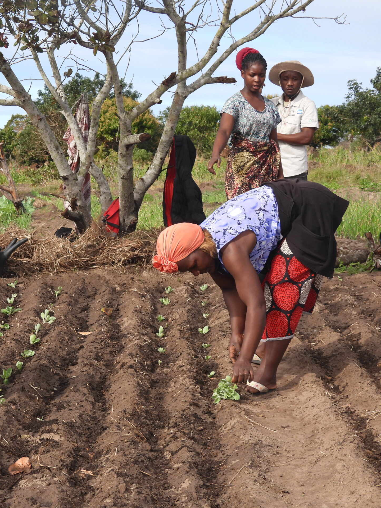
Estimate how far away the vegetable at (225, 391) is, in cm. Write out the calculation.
Edge pixels: (212, 395), (240, 395)
Physical span: about 12.2 cm
Apparent span = 240 - 212 = 28 px
Focal length: about 1170 px
Distance from the camera = focal length * physical span / apparent span = 1170 * 12.2 / 28 = 509.8 cm
